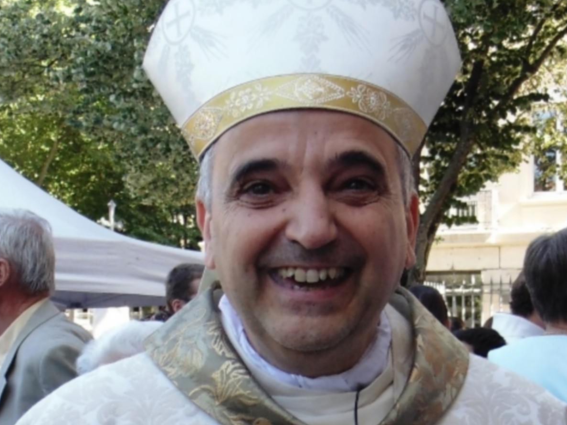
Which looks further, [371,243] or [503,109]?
[503,109]

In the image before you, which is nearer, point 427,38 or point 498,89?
point 427,38

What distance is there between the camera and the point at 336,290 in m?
1.70

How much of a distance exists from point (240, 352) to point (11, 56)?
10377 mm

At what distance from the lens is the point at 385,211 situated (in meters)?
1.75

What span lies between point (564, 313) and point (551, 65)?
11.0m

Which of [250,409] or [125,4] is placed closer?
[250,409]

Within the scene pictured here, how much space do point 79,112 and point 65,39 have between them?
2.65ft

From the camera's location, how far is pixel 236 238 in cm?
173

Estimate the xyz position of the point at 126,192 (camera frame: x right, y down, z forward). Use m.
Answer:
(-3.05, -0.38, 20.30)

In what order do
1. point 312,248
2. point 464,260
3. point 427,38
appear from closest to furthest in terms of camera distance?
point 312,248, point 427,38, point 464,260

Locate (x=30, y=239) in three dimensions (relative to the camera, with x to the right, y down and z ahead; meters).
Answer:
(-0.95, 0.10, 3.93)

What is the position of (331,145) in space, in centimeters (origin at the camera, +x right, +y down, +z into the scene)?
(8, -11, 174)

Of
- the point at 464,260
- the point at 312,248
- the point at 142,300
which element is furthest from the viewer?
the point at 464,260

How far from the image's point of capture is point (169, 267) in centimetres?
857

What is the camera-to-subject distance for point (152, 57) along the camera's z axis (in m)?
2.14

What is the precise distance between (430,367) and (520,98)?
8.94 metres

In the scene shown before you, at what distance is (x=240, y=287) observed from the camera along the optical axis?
173cm

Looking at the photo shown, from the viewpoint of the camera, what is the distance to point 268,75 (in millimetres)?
1862

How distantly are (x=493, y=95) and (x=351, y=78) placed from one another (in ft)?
29.1

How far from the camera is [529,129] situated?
11.0 meters

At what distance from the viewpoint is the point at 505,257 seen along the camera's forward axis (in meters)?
22.9

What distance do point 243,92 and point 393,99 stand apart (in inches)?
11.1
